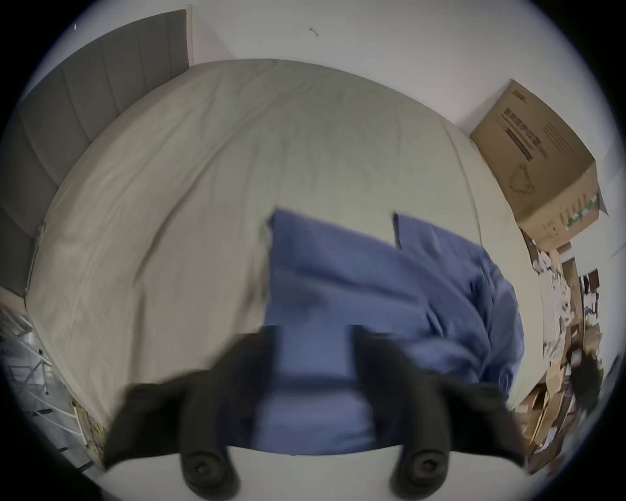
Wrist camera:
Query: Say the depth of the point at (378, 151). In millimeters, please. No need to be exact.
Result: 295 millimeters.
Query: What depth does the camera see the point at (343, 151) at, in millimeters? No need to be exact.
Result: 272 millimeters.
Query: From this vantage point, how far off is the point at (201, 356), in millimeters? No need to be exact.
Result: 136 millimeters.
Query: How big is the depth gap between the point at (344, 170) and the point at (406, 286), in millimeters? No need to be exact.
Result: 67 millimeters.
